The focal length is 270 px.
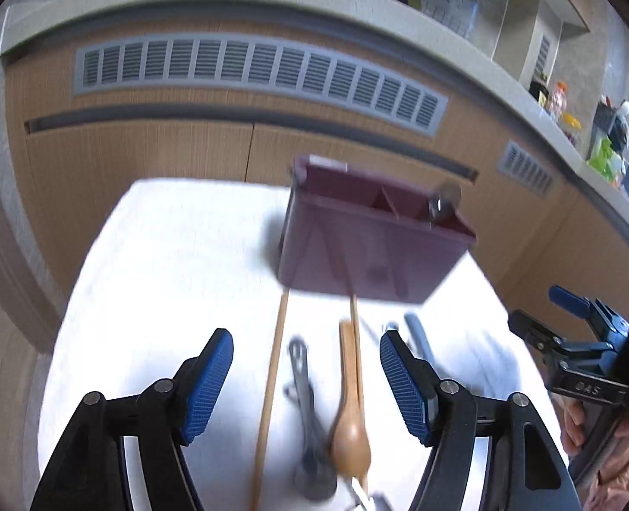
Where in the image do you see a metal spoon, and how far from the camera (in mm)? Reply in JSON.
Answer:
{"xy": [444, 200], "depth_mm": 268}

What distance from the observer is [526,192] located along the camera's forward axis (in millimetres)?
512

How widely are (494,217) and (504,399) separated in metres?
0.484

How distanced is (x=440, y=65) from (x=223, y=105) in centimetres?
33.8

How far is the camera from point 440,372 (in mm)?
226

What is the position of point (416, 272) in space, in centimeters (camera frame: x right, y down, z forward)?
(10.2, 1.6, 24.9)

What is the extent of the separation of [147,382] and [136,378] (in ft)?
0.034

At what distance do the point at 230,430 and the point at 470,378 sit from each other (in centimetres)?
24.1

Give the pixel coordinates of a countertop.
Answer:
(550, 134)

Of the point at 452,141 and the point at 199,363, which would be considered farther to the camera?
the point at 452,141

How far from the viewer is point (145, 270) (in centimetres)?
22.1

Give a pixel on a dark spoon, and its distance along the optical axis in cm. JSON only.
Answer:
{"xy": [308, 419], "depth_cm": 16.8}

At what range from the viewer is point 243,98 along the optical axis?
311 millimetres

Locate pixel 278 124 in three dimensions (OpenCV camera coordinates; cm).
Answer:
(-5.2, -19.4, 35.7)

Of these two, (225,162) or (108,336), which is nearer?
(108,336)

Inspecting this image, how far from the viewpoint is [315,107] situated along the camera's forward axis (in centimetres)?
33.8

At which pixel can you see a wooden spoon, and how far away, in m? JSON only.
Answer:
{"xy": [349, 406], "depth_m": 0.175}

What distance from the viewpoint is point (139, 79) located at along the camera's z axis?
0.247 m

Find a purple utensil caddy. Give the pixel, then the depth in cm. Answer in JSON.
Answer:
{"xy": [369, 246], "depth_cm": 22.2}

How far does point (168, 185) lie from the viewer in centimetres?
33.7

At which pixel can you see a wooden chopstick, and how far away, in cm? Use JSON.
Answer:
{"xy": [271, 384], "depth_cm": 18.3}

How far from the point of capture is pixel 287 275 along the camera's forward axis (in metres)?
0.246

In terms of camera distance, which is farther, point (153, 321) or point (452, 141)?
point (452, 141)
